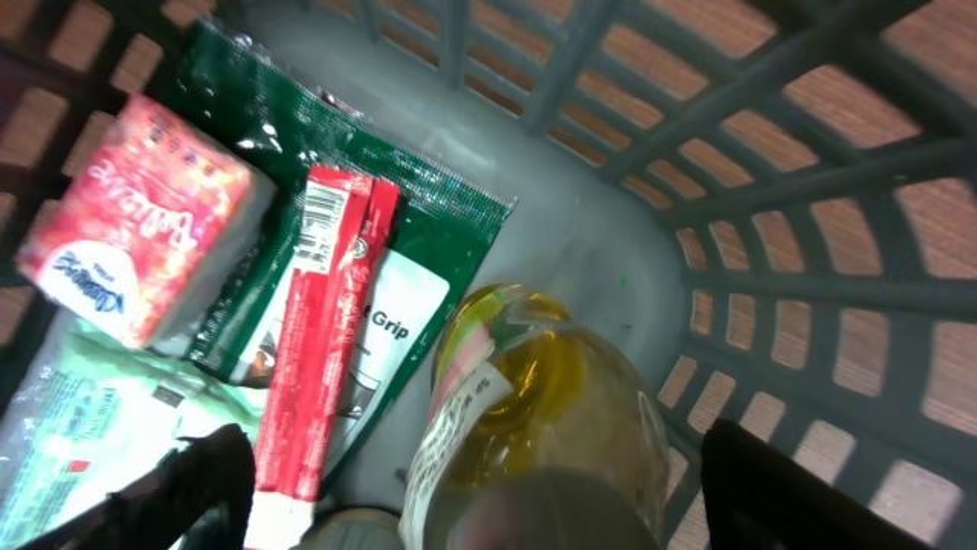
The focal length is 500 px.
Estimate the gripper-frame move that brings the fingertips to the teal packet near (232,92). Shift 99 millimeters left, 52 millimeters up and 131 millimeters forward.
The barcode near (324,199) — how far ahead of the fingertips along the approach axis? That'd be 106 millimeters.
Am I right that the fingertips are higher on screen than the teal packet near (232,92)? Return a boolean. False.
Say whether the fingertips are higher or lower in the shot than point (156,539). The fingertips are higher in the shot.
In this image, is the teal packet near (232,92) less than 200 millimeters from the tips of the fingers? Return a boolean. true
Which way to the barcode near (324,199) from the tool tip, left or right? Left, that's it.
